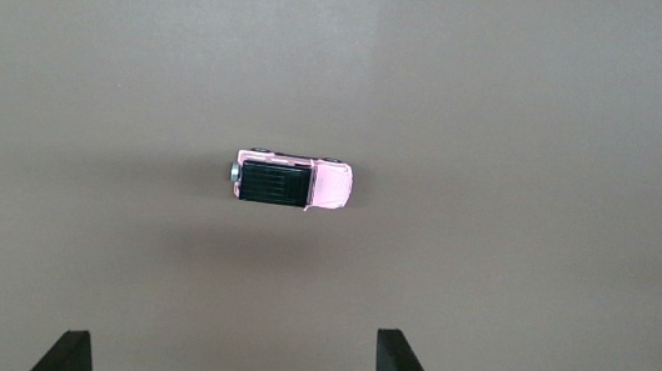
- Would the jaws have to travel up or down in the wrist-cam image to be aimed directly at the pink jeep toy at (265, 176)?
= up
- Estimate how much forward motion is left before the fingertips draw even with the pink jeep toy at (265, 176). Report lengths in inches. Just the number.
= 12.8
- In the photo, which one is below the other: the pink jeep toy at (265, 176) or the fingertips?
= the fingertips
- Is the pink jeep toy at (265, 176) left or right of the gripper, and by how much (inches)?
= right: 0.4
